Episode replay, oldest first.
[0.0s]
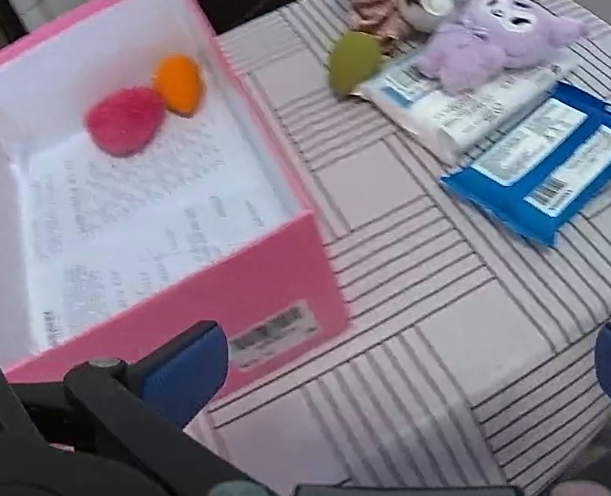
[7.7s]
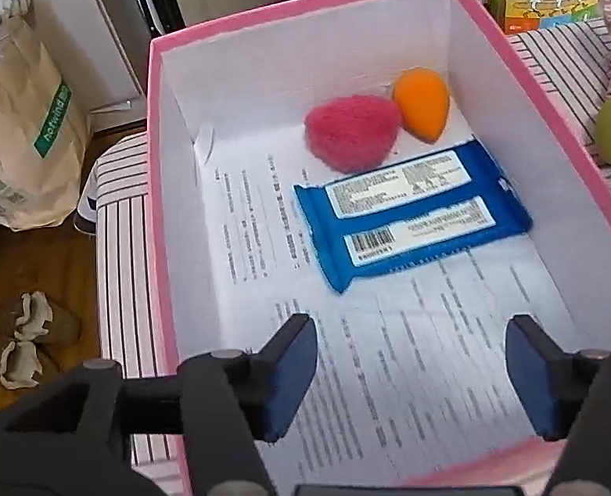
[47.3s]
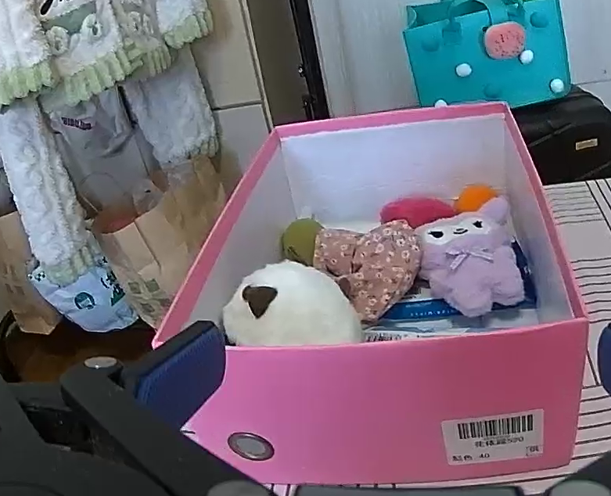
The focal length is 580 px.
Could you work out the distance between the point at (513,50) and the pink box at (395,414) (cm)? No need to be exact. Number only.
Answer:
87
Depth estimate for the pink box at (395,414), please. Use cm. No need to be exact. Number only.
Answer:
27
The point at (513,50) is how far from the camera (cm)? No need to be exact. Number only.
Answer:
95
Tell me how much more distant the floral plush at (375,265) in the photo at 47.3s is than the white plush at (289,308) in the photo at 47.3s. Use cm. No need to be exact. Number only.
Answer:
6
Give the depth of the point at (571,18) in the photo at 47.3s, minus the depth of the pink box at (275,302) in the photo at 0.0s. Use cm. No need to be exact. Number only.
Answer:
80
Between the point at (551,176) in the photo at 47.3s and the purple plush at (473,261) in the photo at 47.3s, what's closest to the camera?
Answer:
purple plush at (473,261) in the photo at 47.3s
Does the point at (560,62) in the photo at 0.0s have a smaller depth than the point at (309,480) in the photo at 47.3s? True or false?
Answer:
False
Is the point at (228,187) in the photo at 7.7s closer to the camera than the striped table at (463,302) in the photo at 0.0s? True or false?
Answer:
False
